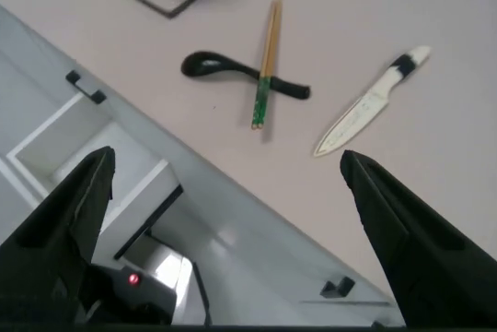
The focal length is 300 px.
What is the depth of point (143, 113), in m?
0.383
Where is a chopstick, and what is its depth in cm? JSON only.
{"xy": [271, 42], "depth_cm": 41.2}
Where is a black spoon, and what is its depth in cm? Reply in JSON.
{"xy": [205, 63], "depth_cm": 38.3}
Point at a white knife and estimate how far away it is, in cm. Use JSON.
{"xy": [371, 102], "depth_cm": 36.8}
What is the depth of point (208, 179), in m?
0.416
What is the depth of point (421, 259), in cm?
7.6
